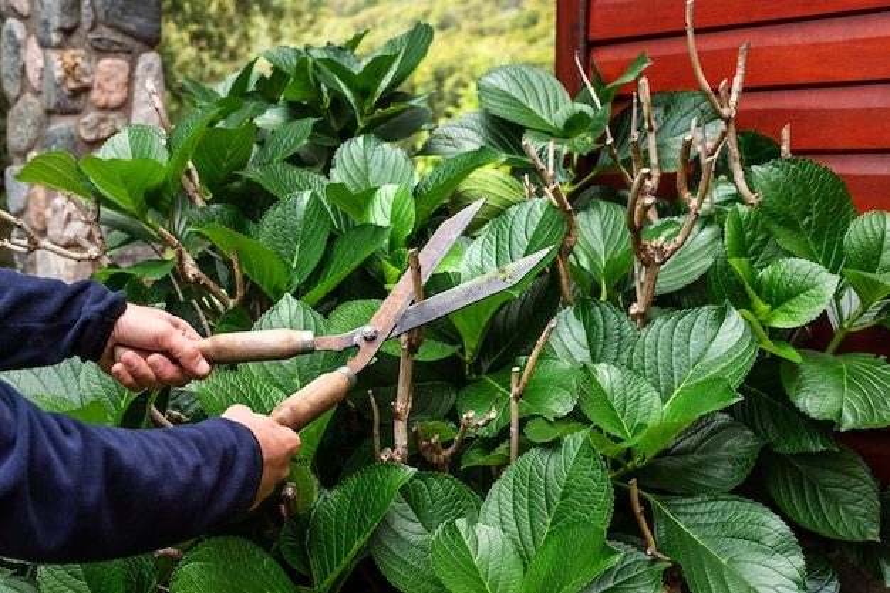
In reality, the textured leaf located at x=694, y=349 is 0.3 ft wide.
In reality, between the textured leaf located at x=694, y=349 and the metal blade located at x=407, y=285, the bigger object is the metal blade.
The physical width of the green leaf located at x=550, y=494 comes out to 0.3 ft.
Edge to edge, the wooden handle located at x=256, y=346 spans 0.1 ft.
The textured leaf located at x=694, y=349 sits 5.8 ft from the camera.
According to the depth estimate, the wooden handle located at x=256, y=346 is 5.3 ft from the camera.
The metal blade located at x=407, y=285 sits 5.4 ft from the camera.
